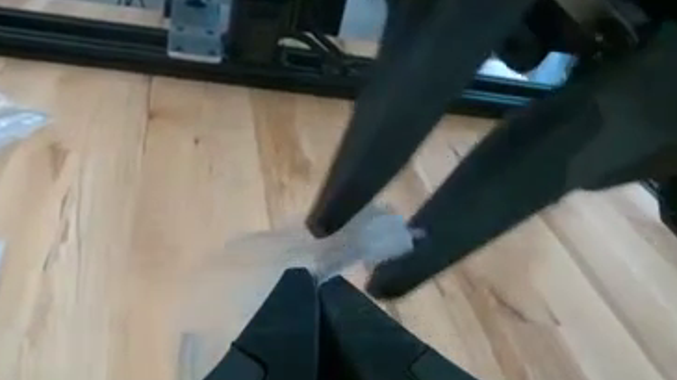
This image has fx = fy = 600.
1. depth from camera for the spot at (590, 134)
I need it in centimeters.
It's 11.8 cm away.
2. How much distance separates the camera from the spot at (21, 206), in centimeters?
It's 34.8 cm away.
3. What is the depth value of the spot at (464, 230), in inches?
Roughly 4.4 in from the viewpoint.
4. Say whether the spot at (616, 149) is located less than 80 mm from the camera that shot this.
no
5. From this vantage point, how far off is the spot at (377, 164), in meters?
Close to 0.109 m.
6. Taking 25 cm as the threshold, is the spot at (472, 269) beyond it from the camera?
yes
